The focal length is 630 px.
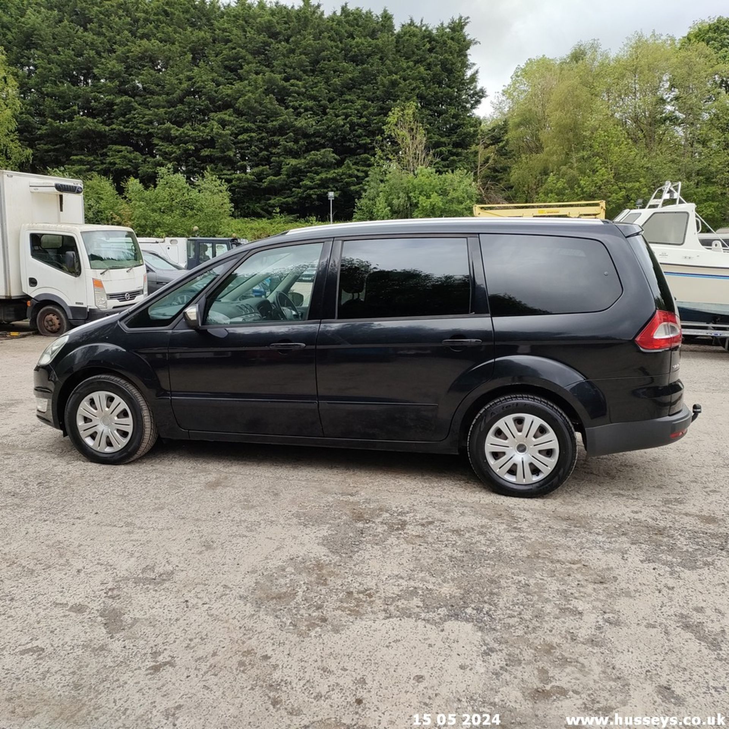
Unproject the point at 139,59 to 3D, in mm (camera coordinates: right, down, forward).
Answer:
(-16496, -22437, 46469)

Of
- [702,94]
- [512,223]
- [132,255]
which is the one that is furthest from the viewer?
[702,94]

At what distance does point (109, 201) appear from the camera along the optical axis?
3528cm

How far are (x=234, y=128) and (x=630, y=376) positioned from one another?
1811 inches

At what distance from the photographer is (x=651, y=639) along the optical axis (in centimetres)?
267

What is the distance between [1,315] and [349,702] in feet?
41.5

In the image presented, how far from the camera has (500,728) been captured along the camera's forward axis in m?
2.20

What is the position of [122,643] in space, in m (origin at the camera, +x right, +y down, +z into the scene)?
(-1.02, 1.18, 2.67)

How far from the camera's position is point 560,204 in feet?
62.8

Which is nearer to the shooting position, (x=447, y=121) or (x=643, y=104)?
(x=643, y=104)

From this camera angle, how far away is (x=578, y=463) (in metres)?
4.97

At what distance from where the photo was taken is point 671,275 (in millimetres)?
10562

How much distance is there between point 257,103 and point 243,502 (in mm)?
46635

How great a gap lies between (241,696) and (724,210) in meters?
36.4

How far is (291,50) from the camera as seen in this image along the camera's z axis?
48.4m

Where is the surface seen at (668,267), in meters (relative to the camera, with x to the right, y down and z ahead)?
(5.08, -1.63, 10.58)

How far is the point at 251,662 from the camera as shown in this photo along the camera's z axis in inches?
100

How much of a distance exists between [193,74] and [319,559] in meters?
49.8

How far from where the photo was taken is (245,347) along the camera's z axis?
457cm

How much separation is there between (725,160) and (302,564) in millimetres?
34431

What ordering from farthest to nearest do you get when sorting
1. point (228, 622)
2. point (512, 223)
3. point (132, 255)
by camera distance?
point (132, 255)
point (512, 223)
point (228, 622)

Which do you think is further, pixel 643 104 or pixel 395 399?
pixel 643 104

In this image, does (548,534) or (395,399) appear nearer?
(548,534)
